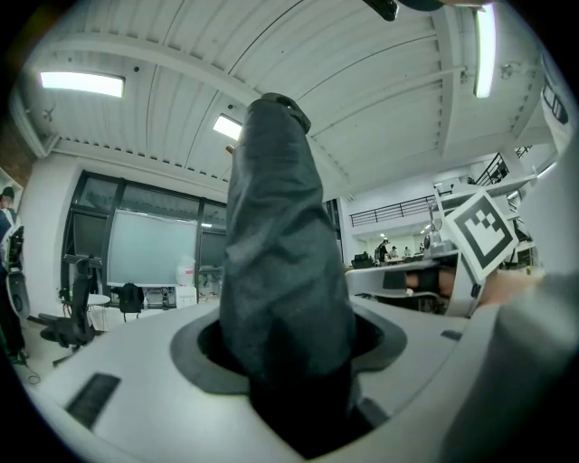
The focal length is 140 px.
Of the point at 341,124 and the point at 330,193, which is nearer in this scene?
the point at 341,124

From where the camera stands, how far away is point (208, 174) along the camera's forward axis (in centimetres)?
222.5

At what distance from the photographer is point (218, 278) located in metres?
2.543

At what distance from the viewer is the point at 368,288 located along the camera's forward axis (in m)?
0.127

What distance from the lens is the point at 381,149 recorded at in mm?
1708

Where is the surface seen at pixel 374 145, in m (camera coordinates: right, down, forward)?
(1.312, -1.298, 1.643)

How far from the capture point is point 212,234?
8.332 feet

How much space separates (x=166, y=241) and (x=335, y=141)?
309.6cm

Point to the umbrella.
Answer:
(280, 254)

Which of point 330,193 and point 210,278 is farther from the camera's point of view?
point 330,193

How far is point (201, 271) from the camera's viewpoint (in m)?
2.228

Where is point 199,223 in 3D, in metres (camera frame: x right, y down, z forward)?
(-1.673, -0.145, 2.339)

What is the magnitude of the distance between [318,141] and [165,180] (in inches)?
100.65

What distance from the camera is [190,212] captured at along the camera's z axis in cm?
235.9

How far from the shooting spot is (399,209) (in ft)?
20.001

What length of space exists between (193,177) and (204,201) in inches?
22.88

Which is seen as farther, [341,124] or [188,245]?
[188,245]

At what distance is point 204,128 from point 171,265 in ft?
7.068
